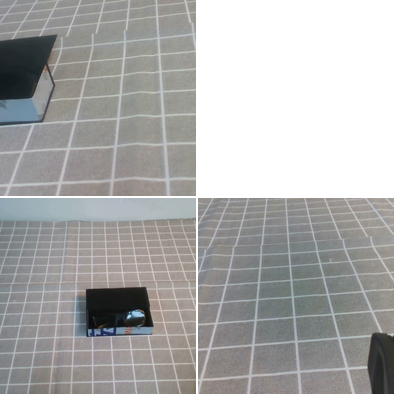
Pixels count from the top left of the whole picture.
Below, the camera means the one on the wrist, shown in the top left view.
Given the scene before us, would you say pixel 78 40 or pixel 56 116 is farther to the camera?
pixel 78 40

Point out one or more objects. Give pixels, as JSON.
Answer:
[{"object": "glasses case", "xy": [4, 79]}]

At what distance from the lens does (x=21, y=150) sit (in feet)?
1.06

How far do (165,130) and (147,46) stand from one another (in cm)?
16.5

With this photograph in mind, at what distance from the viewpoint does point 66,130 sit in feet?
1.10

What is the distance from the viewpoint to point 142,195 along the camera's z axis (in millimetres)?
258

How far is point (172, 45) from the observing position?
1.391 ft

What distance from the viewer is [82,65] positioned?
428mm

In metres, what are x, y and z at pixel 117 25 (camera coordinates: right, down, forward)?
(0.032, -0.120, 0.503)

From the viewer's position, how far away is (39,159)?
0.31 m

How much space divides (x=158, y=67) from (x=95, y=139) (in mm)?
138

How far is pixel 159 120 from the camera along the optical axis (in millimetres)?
320

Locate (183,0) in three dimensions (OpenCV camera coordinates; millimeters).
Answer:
(149, -171, 530)

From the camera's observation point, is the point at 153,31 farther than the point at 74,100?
Yes

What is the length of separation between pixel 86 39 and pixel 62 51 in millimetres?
44

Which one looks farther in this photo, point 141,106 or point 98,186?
point 141,106

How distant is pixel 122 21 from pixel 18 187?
0.33m

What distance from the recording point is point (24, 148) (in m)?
0.33
